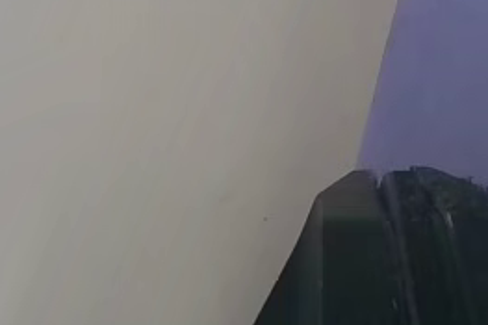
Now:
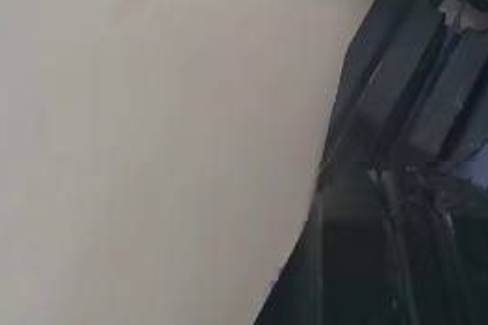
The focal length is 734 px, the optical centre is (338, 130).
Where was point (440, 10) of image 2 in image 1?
moved
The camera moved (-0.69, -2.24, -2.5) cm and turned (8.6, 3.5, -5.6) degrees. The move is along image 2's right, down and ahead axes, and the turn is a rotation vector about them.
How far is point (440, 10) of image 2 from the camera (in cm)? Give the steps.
In image 1: it moved, so can't triangulate
Depth ≈ 13.8 cm
